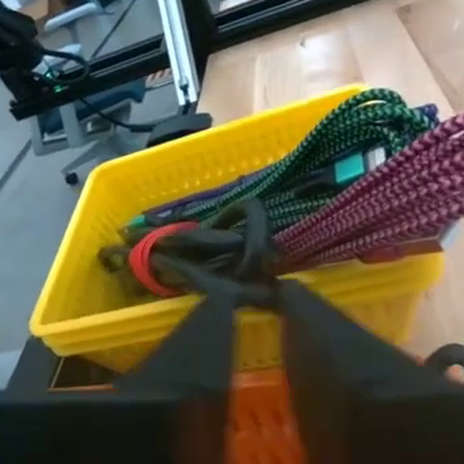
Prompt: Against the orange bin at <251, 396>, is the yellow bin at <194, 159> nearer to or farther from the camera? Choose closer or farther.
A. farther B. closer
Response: A. farther

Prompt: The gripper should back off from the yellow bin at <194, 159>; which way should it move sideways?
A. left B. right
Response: B. right

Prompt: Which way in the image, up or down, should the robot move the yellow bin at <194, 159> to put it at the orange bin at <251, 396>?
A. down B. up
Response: A. down

